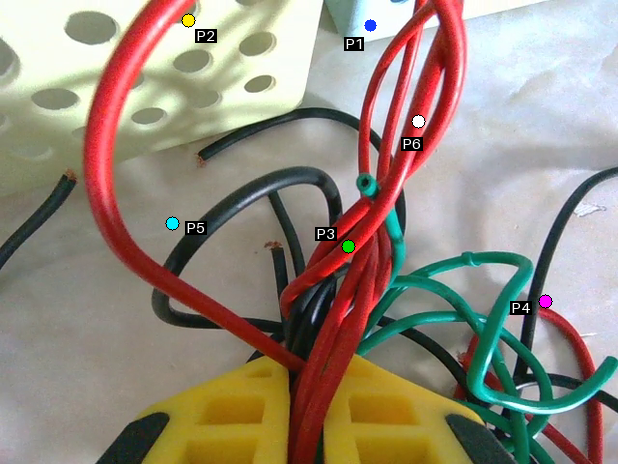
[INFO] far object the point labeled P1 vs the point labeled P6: The point labeled P1
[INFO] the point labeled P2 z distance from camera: 70 mm
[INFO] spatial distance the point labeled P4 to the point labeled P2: 123 mm
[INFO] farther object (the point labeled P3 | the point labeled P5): The point labeled P5
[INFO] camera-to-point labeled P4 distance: 116 mm
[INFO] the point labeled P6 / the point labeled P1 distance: 74 mm
